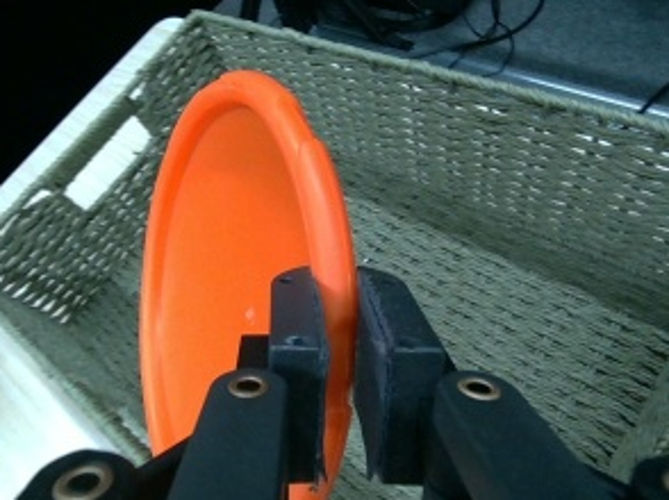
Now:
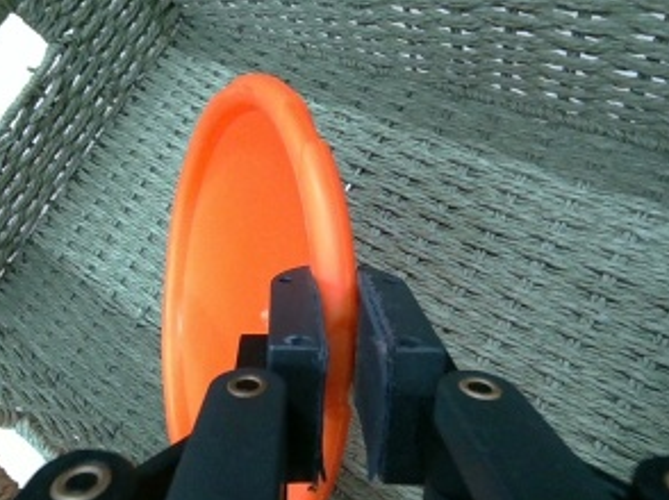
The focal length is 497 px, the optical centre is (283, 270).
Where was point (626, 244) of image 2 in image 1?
[561, 317]
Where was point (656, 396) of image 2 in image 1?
[575, 423]
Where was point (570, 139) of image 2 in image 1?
[526, 240]
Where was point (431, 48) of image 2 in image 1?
[432, 169]
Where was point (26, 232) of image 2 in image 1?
[107, 272]
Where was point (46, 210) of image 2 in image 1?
[125, 256]
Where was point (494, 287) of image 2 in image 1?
[468, 341]
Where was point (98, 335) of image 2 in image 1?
hidden
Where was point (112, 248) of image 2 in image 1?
hidden
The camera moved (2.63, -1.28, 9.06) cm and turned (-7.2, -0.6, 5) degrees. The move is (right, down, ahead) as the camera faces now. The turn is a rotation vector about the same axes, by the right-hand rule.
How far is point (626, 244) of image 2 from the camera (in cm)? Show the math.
In image 1: (561, 317)
Lens distortion: small
Without the rotation = (561, 317) rotated by (7.2, 0.6, -5) degrees = (568, 230)
Parallax in x = 568 - 626 = -58 px
Pixels from centre = 568 - 283 = 285 px
Depth = (focal length · move right - pixels from centre · move ahead) / parallax = (497 · 2.63 - 285 · 9.06) / (-58) = (1307.11 - 2582.1) / (-58) = -1274.99 / (-58) = 22.0 cm
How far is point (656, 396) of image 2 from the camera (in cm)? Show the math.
In image 1: (575, 423)
Lens distortion: small
Without the rotation = (575, 423) rotated by (7.2, 0.6, -5) degrees = (583, 332)
Parallax in x = 583 - 656 = -73 px
Pixels from centre = 583 - 283 = 300 px
Depth = (focal length · move right - pixels from centre · move ahead) / parallax = (497 · 2.63 - 300 · 9.06) / (-73) = (1307.11 - 2718) / (-73) = -1410.89 / (-73) = 19.3 cm
